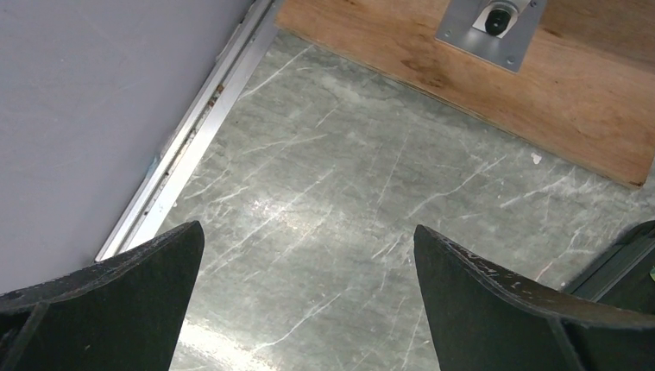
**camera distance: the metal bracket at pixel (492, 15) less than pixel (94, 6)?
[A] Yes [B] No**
B

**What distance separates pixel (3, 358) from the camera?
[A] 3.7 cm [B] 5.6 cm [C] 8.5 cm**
B

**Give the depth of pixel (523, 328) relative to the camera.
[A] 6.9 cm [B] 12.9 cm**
A

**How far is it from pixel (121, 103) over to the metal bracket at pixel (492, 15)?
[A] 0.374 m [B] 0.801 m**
A

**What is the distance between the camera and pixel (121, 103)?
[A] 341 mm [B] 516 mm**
A

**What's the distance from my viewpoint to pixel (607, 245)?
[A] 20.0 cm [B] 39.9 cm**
B

